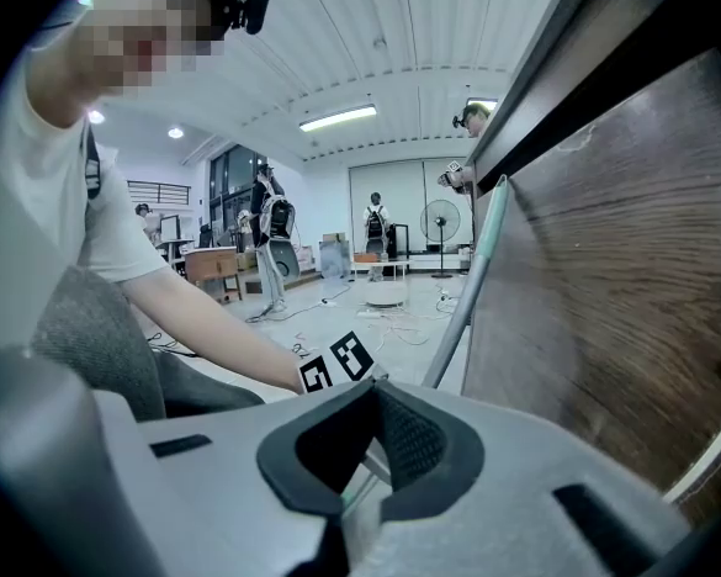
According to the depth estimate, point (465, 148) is 10 feet from the camera.
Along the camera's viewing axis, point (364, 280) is 12 feet out.
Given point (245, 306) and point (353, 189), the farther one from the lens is point (353, 189).
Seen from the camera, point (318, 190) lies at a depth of 15 feet.
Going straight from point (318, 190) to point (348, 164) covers 3 feet.
